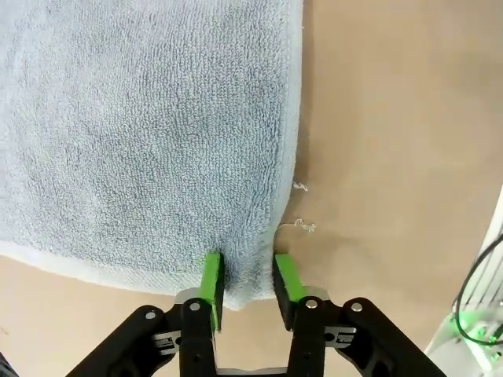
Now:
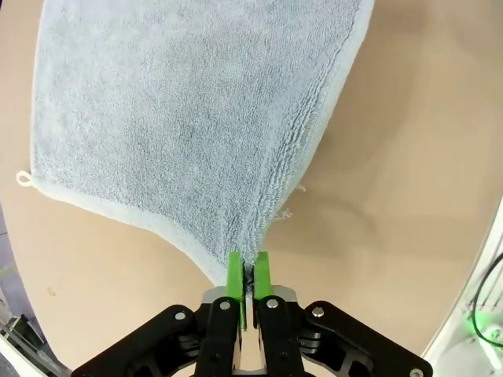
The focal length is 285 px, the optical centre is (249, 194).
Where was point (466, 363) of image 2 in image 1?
[453, 364]
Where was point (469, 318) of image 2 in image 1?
[452, 319]
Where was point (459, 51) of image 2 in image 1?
[437, 14]
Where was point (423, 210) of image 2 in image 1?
[392, 239]
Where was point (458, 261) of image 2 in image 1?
[440, 292]
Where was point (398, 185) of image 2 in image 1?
[355, 212]
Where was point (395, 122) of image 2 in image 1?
[347, 125]
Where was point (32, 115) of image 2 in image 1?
out of view
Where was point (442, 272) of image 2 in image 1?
[421, 306]
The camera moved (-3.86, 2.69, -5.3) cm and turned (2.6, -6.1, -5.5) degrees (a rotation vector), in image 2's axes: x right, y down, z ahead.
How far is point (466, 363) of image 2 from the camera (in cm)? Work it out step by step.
Same point in image 1: (453, 364)
Lens distortion: too large to triangulate
Estimated depth ≈ 29.6 cm
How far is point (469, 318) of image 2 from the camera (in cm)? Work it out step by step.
Same point in image 1: (452, 319)
Lens distortion: too large to triangulate
Estimated depth ≈ 32.3 cm
